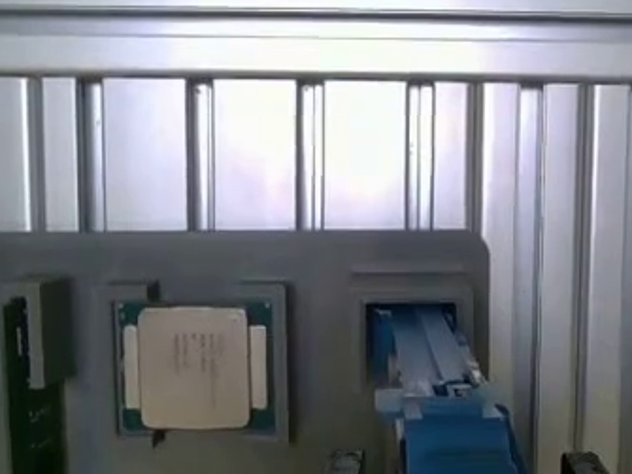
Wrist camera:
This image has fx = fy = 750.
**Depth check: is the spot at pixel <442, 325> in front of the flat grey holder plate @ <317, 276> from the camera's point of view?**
yes

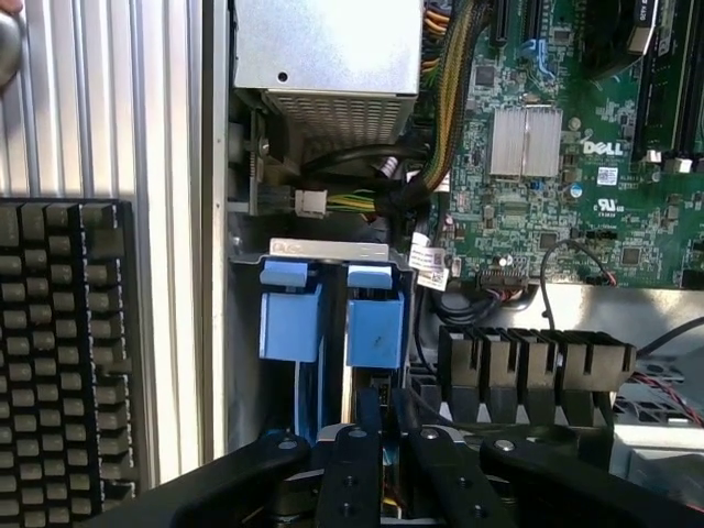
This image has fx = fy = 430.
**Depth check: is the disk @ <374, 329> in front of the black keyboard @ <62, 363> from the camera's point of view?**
yes

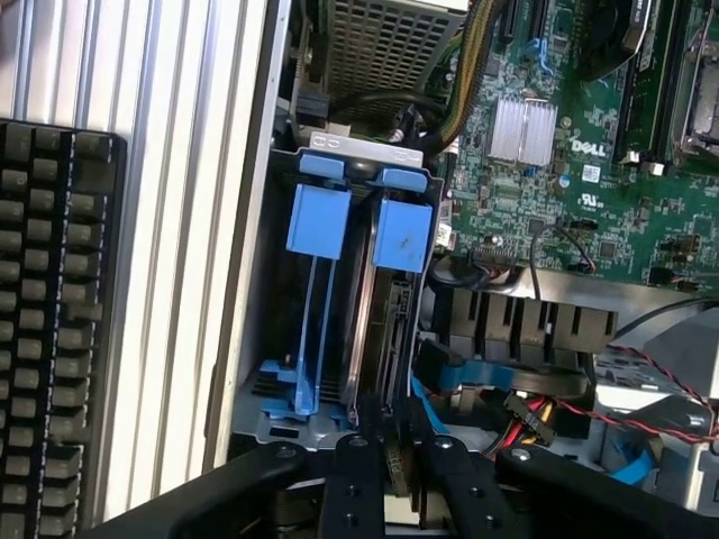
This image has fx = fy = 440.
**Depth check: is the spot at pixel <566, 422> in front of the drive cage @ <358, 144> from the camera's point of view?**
no

